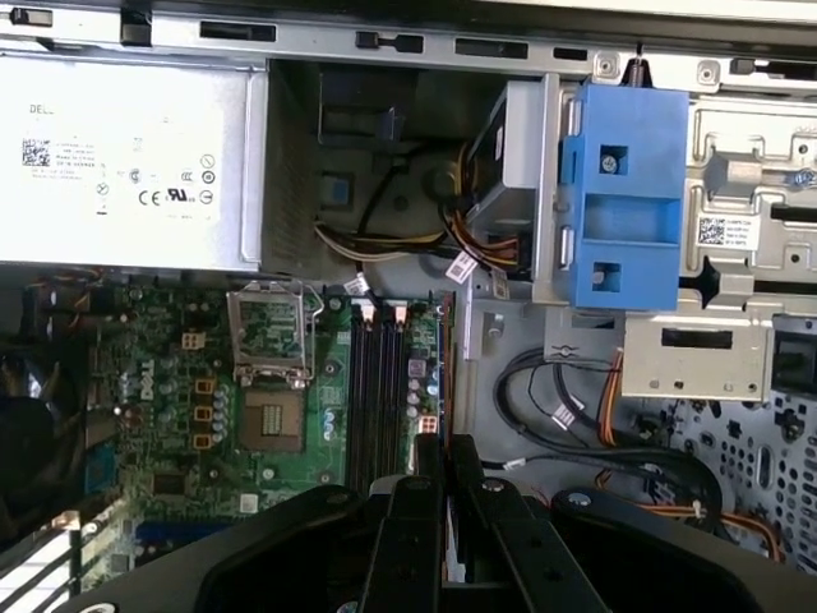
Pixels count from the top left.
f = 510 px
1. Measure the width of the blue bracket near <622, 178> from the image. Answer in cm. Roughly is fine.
Around 4 cm across.
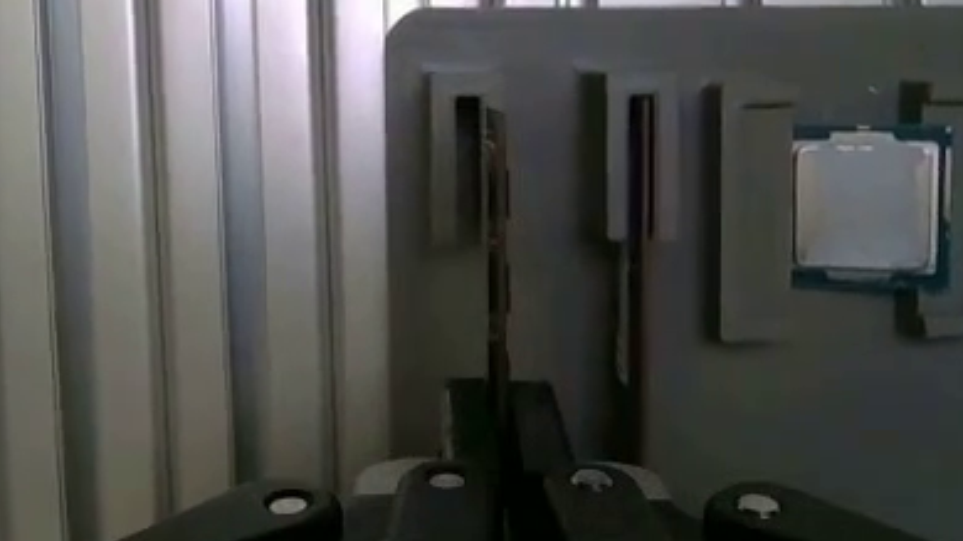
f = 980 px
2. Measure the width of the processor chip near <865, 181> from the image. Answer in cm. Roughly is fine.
Around 3 cm across.
